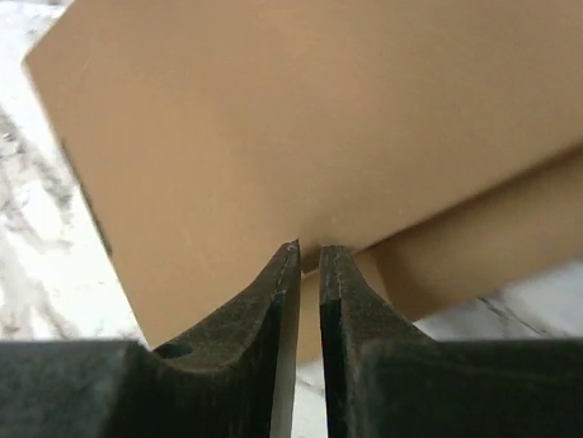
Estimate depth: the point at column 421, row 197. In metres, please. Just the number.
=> 0.133
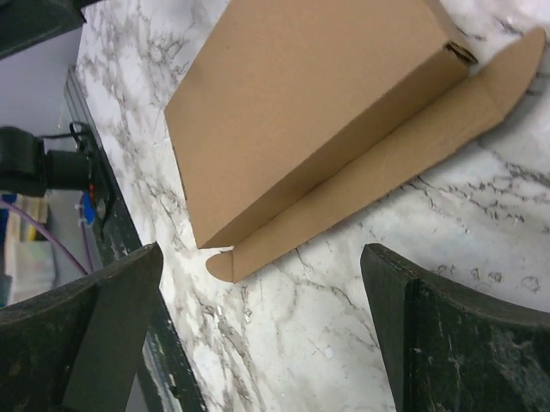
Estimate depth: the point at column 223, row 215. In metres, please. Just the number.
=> 0.224
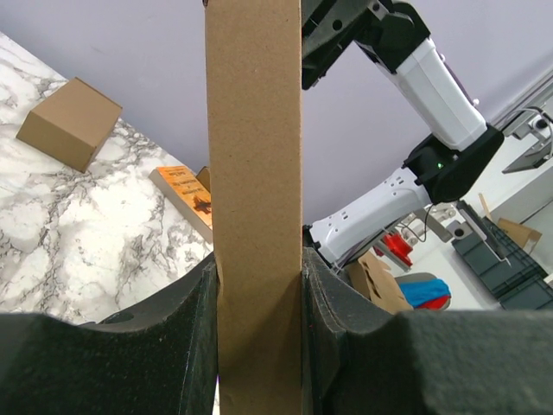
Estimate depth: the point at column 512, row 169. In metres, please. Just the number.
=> 0.823
